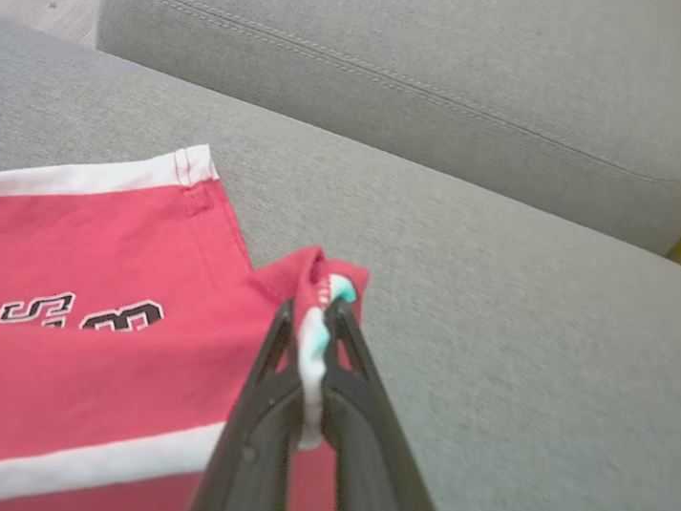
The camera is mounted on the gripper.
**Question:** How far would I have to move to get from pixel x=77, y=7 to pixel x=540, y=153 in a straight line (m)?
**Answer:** 0.824 m

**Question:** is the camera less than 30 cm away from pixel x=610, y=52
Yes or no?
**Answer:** no

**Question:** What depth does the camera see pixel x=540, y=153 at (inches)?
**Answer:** 15.4 in

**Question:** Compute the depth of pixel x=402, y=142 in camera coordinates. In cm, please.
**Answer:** 39.6 cm

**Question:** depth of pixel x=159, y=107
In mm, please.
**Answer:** 261 mm

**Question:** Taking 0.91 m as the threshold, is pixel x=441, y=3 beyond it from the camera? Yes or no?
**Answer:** no

